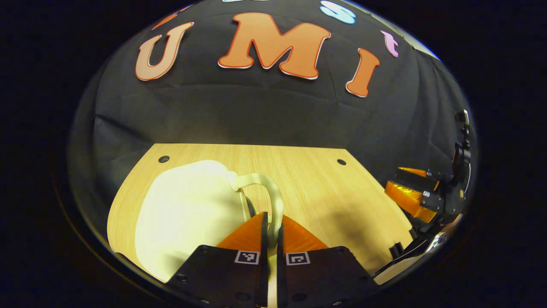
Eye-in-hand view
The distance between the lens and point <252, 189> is 44.3cm.
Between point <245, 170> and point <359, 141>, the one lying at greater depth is point <359, 141>.
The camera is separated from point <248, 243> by 8.5cm.
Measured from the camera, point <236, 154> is 60.4cm away.
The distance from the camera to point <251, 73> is 41.0cm.
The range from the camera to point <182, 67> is 31.5cm.
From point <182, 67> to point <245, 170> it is 53.8cm.
